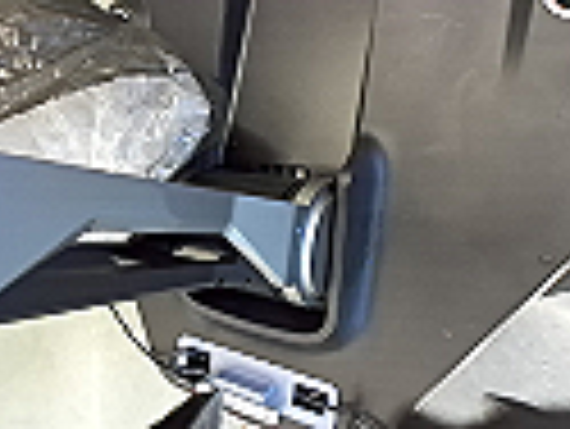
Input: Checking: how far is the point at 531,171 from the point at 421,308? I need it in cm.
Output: about 15.6 cm
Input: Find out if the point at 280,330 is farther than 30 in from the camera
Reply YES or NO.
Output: NO
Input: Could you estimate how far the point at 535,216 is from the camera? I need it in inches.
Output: about 13.7 in
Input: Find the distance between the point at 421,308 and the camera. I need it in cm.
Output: about 38.7 cm
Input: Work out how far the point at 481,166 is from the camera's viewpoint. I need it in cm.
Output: about 36.8 cm
